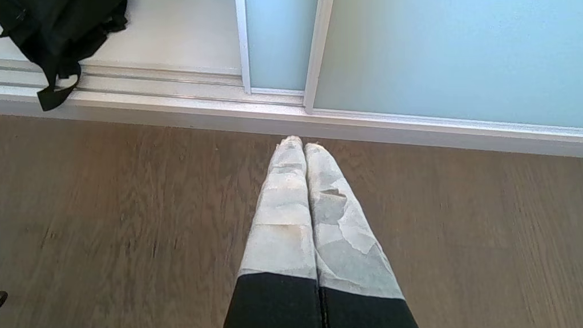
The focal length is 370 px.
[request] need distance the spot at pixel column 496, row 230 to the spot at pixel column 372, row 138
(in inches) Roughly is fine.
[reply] Approximately 12 inches.
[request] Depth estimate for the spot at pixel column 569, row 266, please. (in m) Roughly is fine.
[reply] Around 0.76 metres.
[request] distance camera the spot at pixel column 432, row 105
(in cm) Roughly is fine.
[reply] About 74 centimetres.
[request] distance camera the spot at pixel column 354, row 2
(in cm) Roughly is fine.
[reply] The camera is 53 centimetres from the spot at pixel column 354, row 2.
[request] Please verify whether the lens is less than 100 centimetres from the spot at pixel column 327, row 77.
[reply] Yes
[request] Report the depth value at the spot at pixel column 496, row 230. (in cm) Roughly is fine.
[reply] 79 centimetres, roughly.
